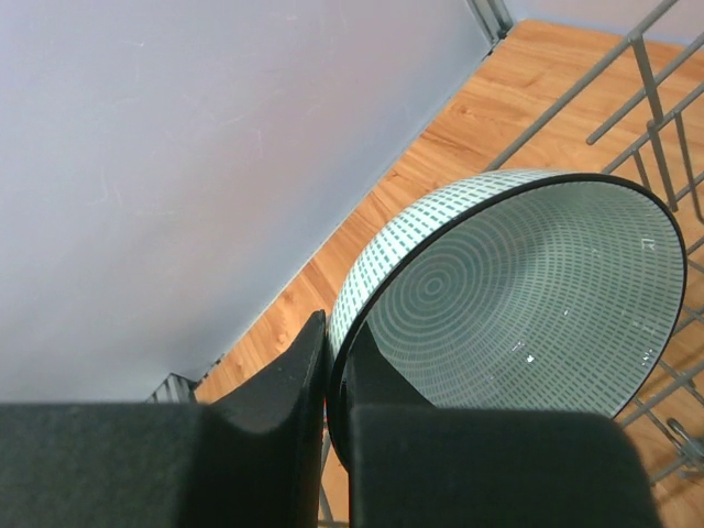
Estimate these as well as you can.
The surface at (18, 182) has a depth from the camera of 20.9 in.
Comparing the surface at (138, 399) and the surface at (293, 89), the more distant object is the surface at (138, 399).
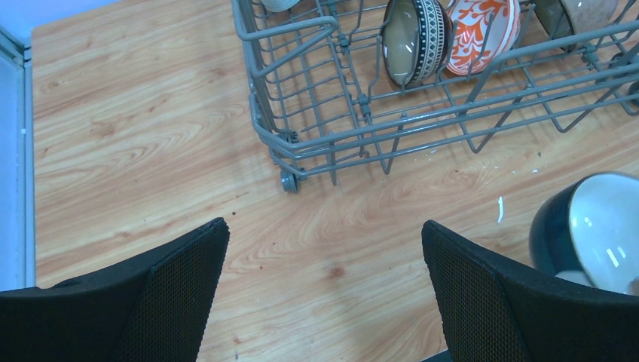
The surface at (106, 82) has a depth from the camera of 20.1 in.
Comparing the surface at (395, 194) and the surface at (215, 241), the more distant object is the surface at (395, 194).
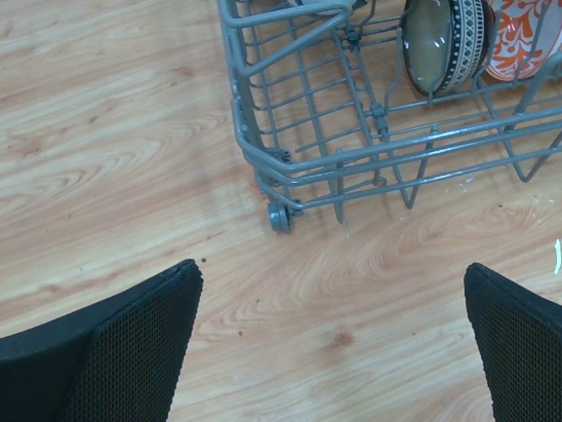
The surface at (67, 398) has a depth from the camera of 3.2 in.
Comparing the surface at (63, 102) and the surface at (437, 231), the more distant object is the surface at (63, 102).
